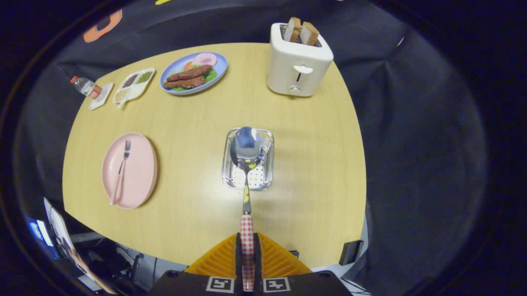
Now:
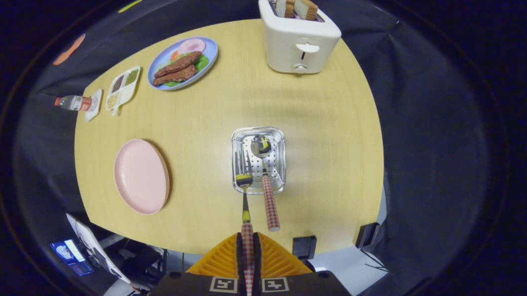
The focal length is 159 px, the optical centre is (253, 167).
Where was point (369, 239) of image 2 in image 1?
[353, 257]
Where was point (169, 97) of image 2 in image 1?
[174, 101]
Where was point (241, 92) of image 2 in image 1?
[240, 106]
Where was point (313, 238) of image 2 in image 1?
[295, 252]
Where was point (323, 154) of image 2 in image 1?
[308, 169]
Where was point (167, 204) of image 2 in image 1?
[148, 201]
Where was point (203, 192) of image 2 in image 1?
[187, 194]
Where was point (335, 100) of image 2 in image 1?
[323, 122]
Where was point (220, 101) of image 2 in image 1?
[220, 112]
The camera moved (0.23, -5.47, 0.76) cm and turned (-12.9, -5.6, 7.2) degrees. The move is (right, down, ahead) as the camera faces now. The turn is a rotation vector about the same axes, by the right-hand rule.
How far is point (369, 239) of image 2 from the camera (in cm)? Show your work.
Same point in image 1: (353, 257)
Lens distortion: too large to triangulate
Depth by eye ≈ 28.9 cm
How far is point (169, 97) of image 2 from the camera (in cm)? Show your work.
Same point in image 1: (174, 101)
Lens distortion: too large to triangulate
Depth by eye ≈ 31.7 cm
